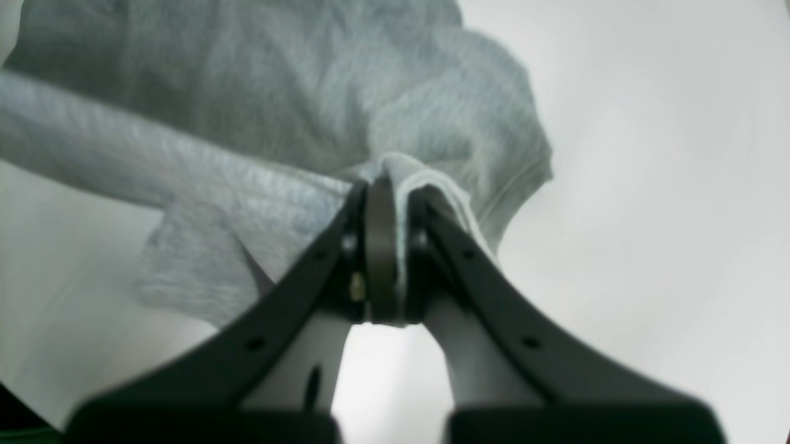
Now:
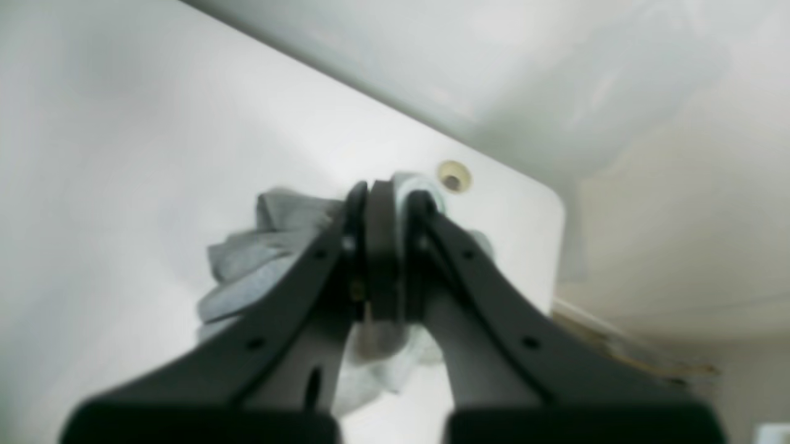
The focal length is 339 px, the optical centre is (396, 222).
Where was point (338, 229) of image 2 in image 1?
on the gripper
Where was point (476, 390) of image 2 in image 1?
on the gripper
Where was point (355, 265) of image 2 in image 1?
on the gripper
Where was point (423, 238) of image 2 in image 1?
on the gripper
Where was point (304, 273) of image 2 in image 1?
on the gripper
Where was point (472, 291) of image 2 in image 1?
on the gripper
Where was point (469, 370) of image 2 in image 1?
on the gripper
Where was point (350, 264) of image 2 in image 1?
on the gripper
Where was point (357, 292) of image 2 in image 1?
on the gripper
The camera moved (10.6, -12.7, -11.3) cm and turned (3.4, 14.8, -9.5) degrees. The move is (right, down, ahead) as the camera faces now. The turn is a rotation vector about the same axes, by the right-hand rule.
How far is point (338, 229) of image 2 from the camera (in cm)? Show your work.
Same point in image 1: it moves with the camera, so can't triangulate
Estimated depth ≈ 9.4 cm
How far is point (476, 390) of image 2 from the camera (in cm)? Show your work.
Same point in image 1: it moves with the camera, so can't triangulate
Estimated depth ≈ 7.3 cm
